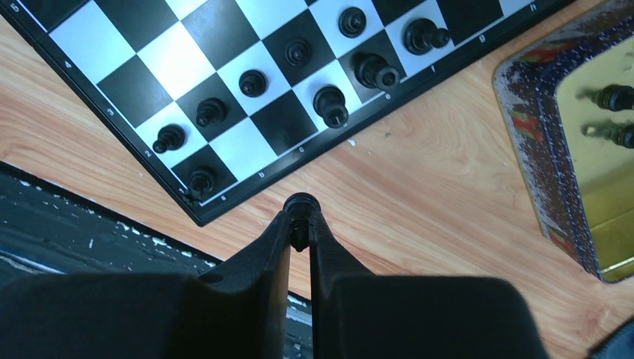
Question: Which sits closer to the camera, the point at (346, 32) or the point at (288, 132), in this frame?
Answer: Should be the point at (346, 32).

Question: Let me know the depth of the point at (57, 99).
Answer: Roughly 0.201 m.

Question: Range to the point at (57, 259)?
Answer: Maybe 0.249 m.

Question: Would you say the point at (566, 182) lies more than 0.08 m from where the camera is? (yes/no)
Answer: Yes.

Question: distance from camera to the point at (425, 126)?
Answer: 0.225 m, roughly.

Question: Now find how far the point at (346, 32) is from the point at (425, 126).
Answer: The distance is about 0.089 m.

